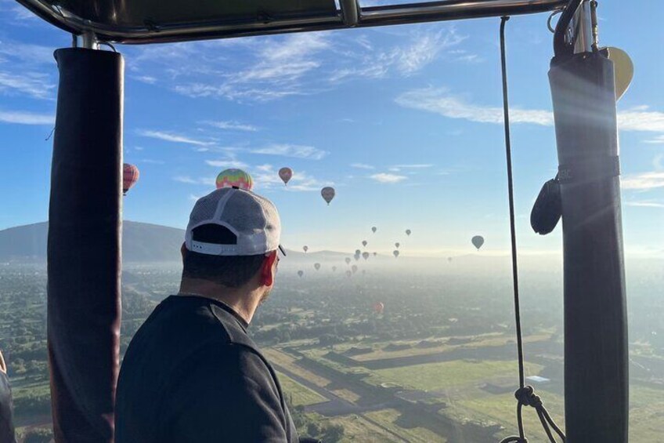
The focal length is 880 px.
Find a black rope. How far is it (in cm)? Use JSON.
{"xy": [522, 393], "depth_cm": 196.6}
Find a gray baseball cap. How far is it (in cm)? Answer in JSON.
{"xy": [236, 220], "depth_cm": 180.5}
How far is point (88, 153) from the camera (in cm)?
242.3
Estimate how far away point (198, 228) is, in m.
1.816
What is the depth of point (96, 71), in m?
2.434
